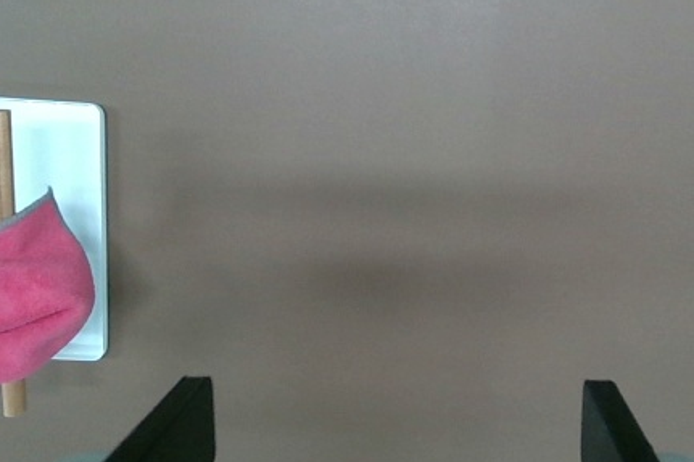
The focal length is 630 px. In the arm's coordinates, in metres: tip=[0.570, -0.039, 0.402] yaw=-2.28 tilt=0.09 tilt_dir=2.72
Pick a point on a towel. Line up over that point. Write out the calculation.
Towel: pixel (8, 293)
Where the gripper would land: (418, 145)
Error right in the image ≈ -0.293 m
Error up in the image ≈ -0.080 m
Image right, in the arm's axes = (cos(yaw), sin(yaw)) = (cos(-2.28), sin(-2.28)) = (-0.651, -0.759)
Image up, in the arm's axes = (-sin(yaw), cos(yaw)) = (0.759, -0.651)
Move = error right · image right + error up · image up = -0.293 · (-0.651, -0.759) + (-0.080) · (0.759, -0.651) = (0.130, 0.274) m
New position = tip + move = (0.570, -0.039) + (0.130, 0.274) = (0.700, 0.235) m
Distance to move = √(0.130² + 0.274²) = 0.303 m
Lined up to begin with (within 0.02 m)? 0.303 ≥ 0.02, so no
